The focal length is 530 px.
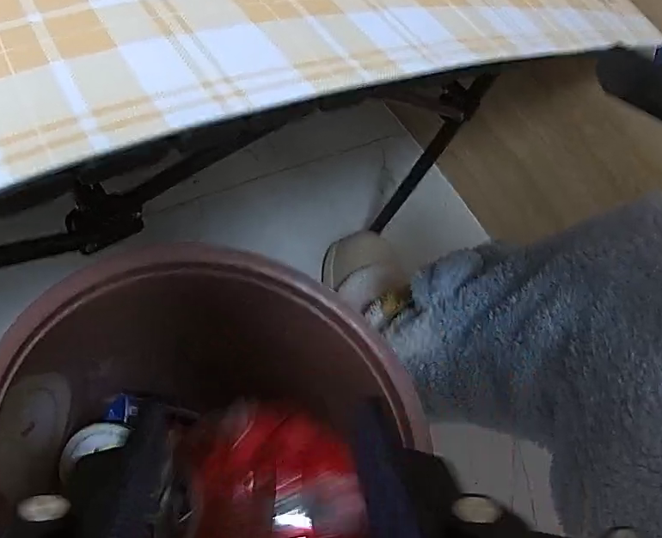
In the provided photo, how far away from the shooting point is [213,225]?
725 mm

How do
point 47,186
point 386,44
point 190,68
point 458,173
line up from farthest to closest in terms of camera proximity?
point 458,173 > point 386,44 > point 190,68 > point 47,186

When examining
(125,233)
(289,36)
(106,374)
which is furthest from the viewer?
(106,374)

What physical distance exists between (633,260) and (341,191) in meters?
0.593

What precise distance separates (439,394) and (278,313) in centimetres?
21.6

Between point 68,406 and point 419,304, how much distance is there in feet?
1.028

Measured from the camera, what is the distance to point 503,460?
2.430ft

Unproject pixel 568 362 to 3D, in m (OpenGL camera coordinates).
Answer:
(0.155, -0.059, -0.314)

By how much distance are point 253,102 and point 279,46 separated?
0.036 metres

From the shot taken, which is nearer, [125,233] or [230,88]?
[230,88]

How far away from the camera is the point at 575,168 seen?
0.748 metres

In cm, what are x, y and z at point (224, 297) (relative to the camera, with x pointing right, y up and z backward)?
(-6.9, -1.9, -34.0)

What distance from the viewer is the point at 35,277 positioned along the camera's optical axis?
0.589 m

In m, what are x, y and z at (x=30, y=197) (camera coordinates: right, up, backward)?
(-0.082, 0.020, -0.128)

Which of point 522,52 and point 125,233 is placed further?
point 125,233

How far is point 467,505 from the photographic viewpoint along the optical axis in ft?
0.248

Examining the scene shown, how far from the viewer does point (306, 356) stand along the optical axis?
14.27 inches

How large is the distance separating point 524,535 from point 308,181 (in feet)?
2.568

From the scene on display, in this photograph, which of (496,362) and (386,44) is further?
(496,362)

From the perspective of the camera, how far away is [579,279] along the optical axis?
33.0 cm

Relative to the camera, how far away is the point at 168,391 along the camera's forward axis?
441mm

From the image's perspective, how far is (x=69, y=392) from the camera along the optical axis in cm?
34.3

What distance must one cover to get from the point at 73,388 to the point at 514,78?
0.750m
